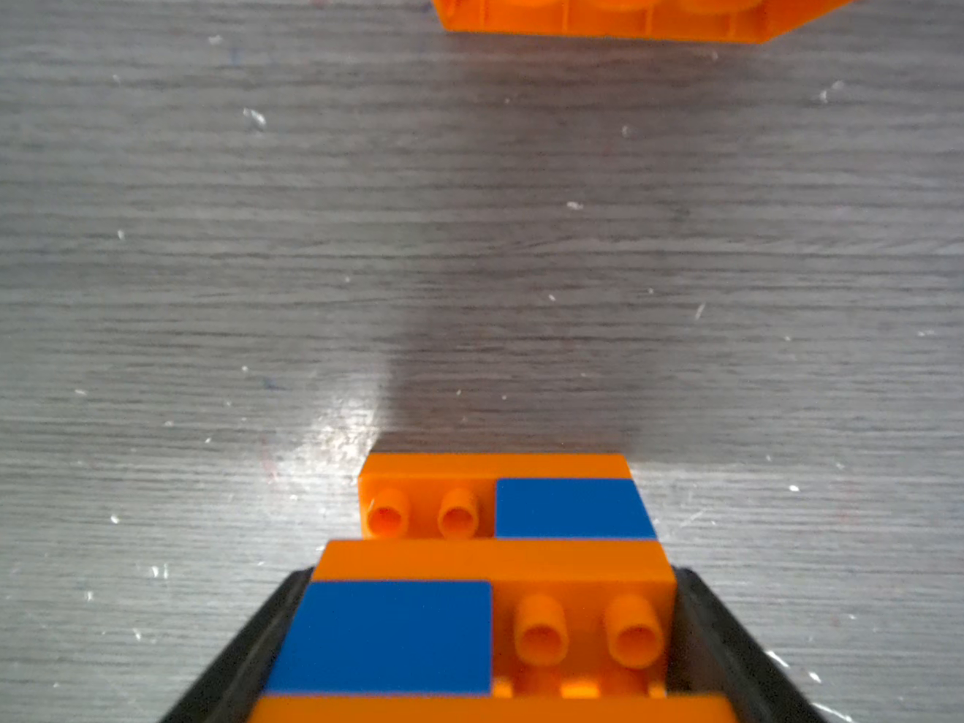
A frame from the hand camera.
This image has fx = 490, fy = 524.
The camera's distance to the blue square brick @ (377, 637) comes out to 7.4 cm.
The actual length of the blue square brick @ (377, 637) is close to 3.1 cm.
To fit around the blue square brick @ (377, 637), the fingers should spread 1.6 cm.
